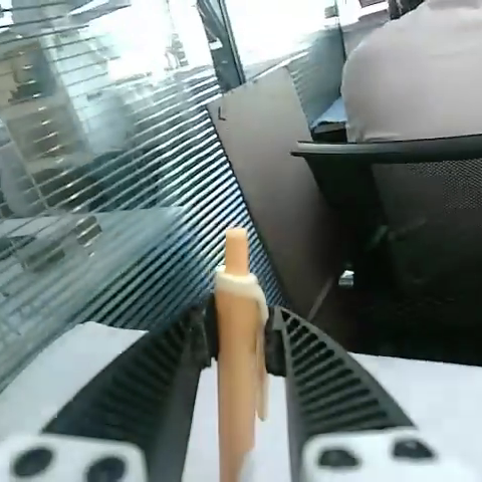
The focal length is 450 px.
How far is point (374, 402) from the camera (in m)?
0.091
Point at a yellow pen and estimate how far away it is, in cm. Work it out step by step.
Pixel: (234, 392)
Endpoints: (239, 227), (246, 463)
Apparent span = sqrt((246 - 239)**2 + (463 - 227)**2) = 236 px
Actual span ~ 7.9 cm
Distance = focal length * actual span / apparent span = 450 * 7.9 / 236 = 15.1 cm
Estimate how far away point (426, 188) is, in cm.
60.7
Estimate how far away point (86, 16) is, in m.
0.837
